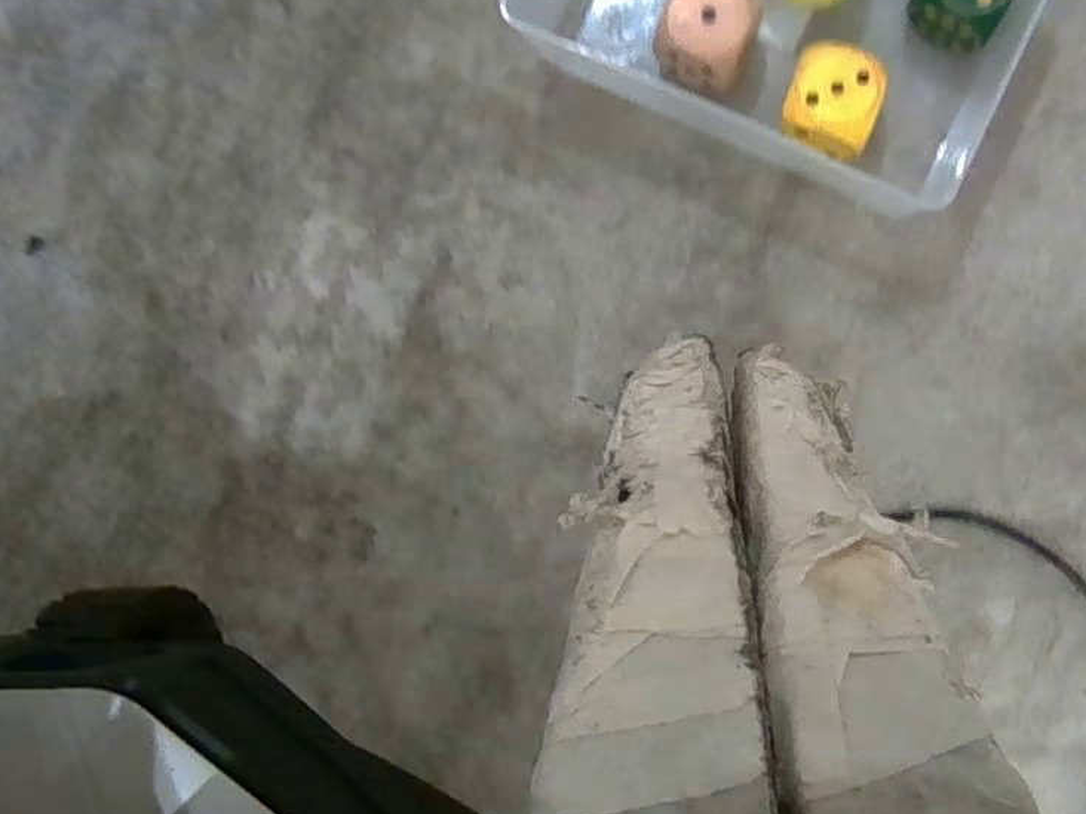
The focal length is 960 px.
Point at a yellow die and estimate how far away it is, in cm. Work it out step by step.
Position in the image: (834, 101)
Endpoints: (817, 148), (852, 46)
Size in pixels = √((852 - 817)² + (148 - 46)²) = 108 px
Physical size ≈ 5.7 cm
Depth = focal length · physical size / size in pixels = 960 · 5.7 / 108 = 50.7 cm
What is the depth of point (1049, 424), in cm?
56.6
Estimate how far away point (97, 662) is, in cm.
35.6
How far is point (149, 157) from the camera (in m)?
0.602
